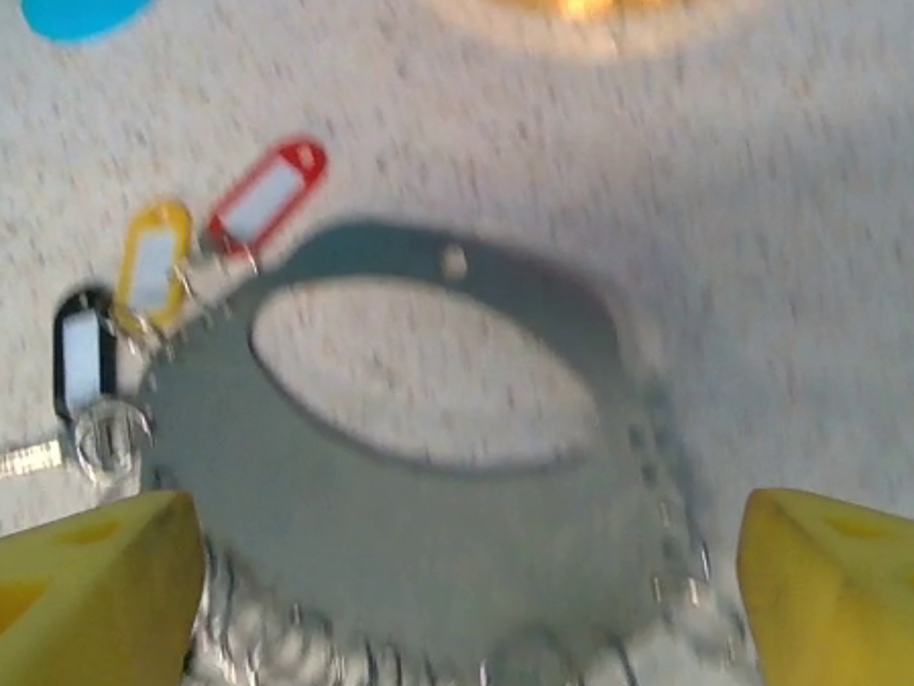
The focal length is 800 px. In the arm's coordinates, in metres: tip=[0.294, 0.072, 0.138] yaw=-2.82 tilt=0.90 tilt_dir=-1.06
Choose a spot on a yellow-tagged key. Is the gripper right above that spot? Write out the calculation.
Yellow-tagged key: pixel (157, 243)
Where the gripper would land: (583, 563)
Offset right in the picture ≈ -0.139 m
Offset up in the picture ≈ 0.103 m
Picture right, in the arm's axes = (cos(yaw), sin(yaw)) = (cos(-2.82), sin(-2.82)) = (-0.949, -0.316)
Picture up, in the arm's axes = (-sin(yaw), cos(yaw)) = (0.316, -0.949)
Move = offset right · picture right + offset up · picture up = -0.139 · (-0.949, -0.316) + 0.103 · (0.316, -0.949) = (0.164, -0.054) m
New position = tip + move = (0.294, 0.072) + (0.164, -0.054) = (0.458, 0.018) m
Length of the move = √(0.164² + (-0.054)²) = 0.173 m
Lined up (within 0.02 m)? 0.173 ≥ 0.02, so no
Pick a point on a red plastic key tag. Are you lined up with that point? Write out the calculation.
Red plastic key tag: pixel (288, 172)
Where the gripper would land: (583, 563)
Offset right in the picture ≈ -0.092 m
Offset up in the picture ≈ 0.126 m
Picture right, in the arm's axes = (cos(yaw), sin(yaw)) = (cos(-2.82), sin(-2.82)) = (-0.949, -0.316)
Picture up, in the arm's axes = (-sin(yaw), cos(yaw)) = (0.316, -0.949)
Move = offset right · picture right + offset up · picture up = -0.092 · (-0.949, -0.316) + 0.126 · (0.316, -0.949) = (0.127, -0.091) m
New position = tip + move = (0.294, 0.072) + (0.127, -0.091) = (0.421, -0.019) m
Length of the move = √(0.127² + (-0.091)²) = 0.156 m
Lined up (within 0.02 m)? 0.156 ≥ 0.02, so no
